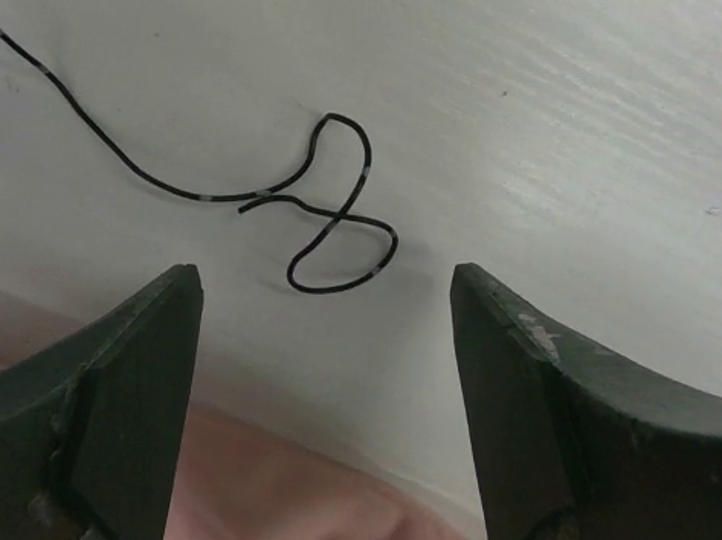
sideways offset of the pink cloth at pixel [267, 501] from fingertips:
Left: 0.6 inches.
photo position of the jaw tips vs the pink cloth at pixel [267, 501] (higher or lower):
Higher.
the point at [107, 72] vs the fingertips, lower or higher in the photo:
Higher.
